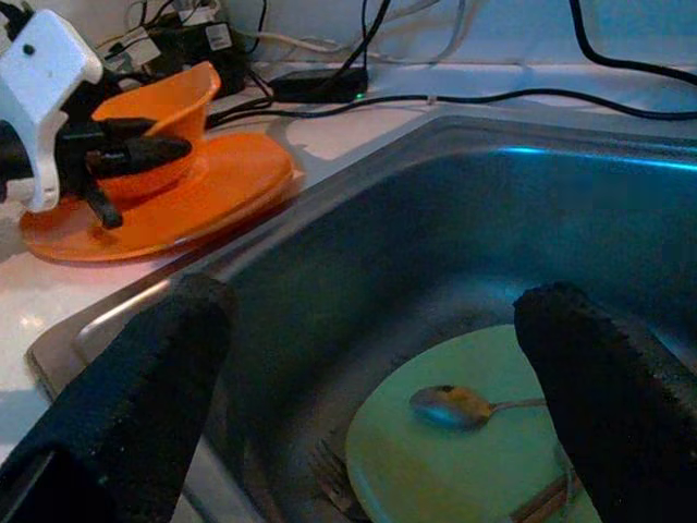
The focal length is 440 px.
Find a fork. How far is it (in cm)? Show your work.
Location: (330, 473)
Opposite edges: (322, 490), (347, 479)
Span in the image = √((347 − 322)² + (490 − 479)²) = 27 px
Actual span ≈ 2.0 cm
Distance = focal length × actual span / span in the image = 440 × 2.0 / 27 = 32.6 cm
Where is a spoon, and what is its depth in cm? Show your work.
Location: (453, 408)
Opposite edges: (474, 428), (479, 395)
Span in the image = √((479 − 474)² + (428 − 395)²) = 33 px
Actual span ≈ 2.7 cm
Distance = focal length × actual span / span in the image = 440 × 2.7 / 33 = 36.0 cm
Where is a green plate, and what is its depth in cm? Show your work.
Location: (415, 471)
Opposite edges: (352, 485), (523, 408)
Span in the image = √((523 − 352)² + (485 − 408)²) = 188 px
Actual span ≈ 14.4 cm
Distance = focal length × actual span / span in the image = 440 × 14.4 / 188 = 33.7 cm
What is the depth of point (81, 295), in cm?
28.7
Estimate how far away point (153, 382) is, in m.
0.064
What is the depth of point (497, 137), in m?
0.402
